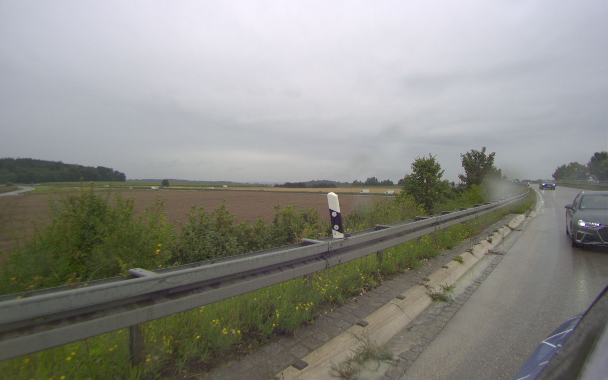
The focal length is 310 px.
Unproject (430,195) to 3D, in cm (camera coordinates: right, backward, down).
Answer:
(990, -2377, 65)

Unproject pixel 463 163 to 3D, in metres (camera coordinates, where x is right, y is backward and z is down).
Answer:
(18.02, -34.57, -2.38)

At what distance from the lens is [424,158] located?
23.5 meters

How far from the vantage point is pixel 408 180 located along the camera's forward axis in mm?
23205

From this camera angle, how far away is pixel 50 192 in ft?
15.7

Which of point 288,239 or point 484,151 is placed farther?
point 484,151

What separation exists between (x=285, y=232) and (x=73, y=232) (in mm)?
5903

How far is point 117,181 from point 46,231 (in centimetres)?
122

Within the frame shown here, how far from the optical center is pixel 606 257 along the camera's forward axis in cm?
678

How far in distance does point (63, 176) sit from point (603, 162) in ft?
302

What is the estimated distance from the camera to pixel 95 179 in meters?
5.14

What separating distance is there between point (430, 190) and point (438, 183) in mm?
1020

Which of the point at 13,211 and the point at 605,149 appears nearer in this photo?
the point at 13,211

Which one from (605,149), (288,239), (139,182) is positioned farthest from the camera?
(605,149)

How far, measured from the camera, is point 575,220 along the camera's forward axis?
797 centimetres

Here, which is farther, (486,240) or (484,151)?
(484,151)

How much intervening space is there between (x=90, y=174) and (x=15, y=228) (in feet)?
4.07

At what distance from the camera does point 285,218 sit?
972cm

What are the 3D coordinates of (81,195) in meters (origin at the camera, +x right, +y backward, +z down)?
(-3.46, -4.98, 0.14)

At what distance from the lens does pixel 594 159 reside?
69002 millimetres

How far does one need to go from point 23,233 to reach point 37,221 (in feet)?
1.70

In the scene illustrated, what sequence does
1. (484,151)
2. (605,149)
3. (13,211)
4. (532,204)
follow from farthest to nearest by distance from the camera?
(605,149), (484,151), (532,204), (13,211)

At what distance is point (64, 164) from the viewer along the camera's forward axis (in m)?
4.83
